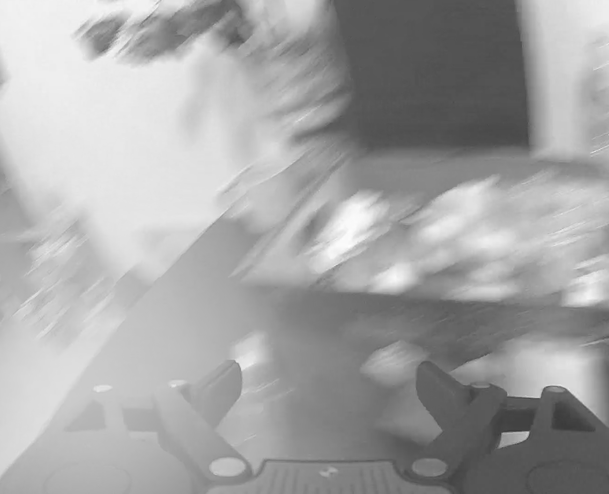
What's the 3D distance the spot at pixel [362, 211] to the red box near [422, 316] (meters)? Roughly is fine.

Roughly 0.18 meters

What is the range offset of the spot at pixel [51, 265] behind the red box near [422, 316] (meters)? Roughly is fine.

Roughly 1.17 meters

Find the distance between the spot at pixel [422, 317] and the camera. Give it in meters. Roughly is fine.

Roughly 0.21 meters

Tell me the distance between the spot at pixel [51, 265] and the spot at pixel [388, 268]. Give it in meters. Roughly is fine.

Roughly 1.73 meters

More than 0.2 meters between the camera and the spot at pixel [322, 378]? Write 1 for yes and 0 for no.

1

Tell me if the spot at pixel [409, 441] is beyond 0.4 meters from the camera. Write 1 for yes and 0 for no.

0

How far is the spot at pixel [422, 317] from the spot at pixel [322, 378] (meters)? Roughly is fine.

Roughly 0.09 meters

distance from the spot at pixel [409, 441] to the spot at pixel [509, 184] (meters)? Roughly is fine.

Roughly 0.27 meters

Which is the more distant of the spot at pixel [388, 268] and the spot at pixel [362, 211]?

The spot at pixel [362, 211]

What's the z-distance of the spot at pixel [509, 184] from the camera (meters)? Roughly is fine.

Roughly 0.31 meters

